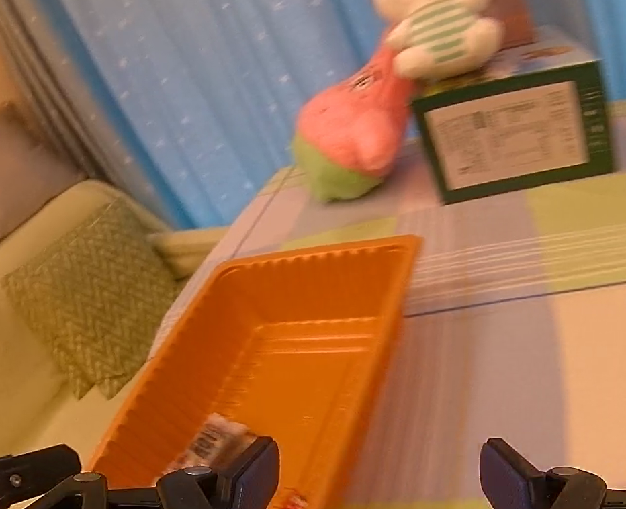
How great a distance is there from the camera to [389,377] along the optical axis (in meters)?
0.38

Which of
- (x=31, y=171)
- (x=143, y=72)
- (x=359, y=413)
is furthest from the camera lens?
(x=31, y=171)

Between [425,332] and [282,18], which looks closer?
[425,332]

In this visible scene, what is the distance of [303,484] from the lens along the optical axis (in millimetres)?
327

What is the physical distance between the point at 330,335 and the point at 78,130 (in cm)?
133.7

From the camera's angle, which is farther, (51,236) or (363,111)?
(51,236)

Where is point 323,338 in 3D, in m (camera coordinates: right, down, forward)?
(0.009, 0.076, 0.454)

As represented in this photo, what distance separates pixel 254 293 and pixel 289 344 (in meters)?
0.06

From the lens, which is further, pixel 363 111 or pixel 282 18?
pixel 282 18

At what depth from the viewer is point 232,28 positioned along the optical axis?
3.347 feet

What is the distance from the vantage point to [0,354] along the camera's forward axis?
3.715ft

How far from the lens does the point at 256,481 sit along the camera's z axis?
0.10 m

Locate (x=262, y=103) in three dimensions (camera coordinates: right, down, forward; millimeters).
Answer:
(-120, -347, 1120)

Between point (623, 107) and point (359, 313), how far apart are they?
0.50 meters

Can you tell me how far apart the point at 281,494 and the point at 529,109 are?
0.43 m

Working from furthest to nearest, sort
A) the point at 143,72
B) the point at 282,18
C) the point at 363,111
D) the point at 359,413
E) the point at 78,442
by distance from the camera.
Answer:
the point at 143,72, the point at 78,442, the point at 282,18, the point at 363,111, the point at 359,413

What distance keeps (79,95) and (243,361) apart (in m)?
1.24

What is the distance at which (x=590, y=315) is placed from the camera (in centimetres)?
33.8

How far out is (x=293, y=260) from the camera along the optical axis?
1.510 feet

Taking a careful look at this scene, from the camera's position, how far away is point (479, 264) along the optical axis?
1.451 feet

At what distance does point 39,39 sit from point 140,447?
1394 millimetres

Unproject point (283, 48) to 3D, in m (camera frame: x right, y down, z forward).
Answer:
(-0.069, -0.419, 0.961)

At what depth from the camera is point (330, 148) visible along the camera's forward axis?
2.024 feet
